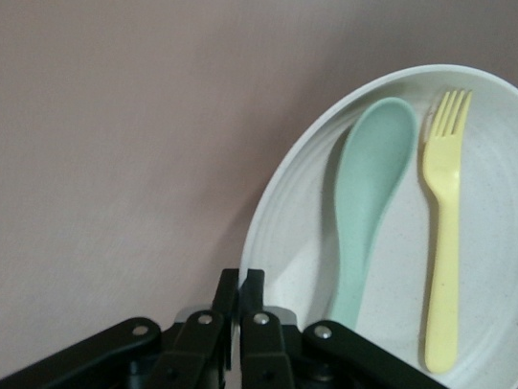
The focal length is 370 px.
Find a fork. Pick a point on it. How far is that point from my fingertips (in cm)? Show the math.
Where the fingertips would meet: at (242, 305), depth ≈ 16.4 cm
Fork: at (444, 144), depth ≈ 17.9 cm
Forward = object depth - fingertip depth = 17.9 - 16.4 = 1.5 cm
Right of the fingertips ≈ 9.7 cm
Down from the fingertips ≈ -7.2 cm
Total distance = sqrt(forward^2 + right^2 + down^2) = sqrt(1.5^2 + 9.7^2 + (-7.2)^2) = 12.2 cm
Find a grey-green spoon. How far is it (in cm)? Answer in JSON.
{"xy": [380, 144], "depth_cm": 17.0}
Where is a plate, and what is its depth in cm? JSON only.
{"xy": [514, 192], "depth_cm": 19.1}
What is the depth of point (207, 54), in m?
0.21
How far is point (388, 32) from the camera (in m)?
0.22
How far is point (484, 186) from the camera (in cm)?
19.2
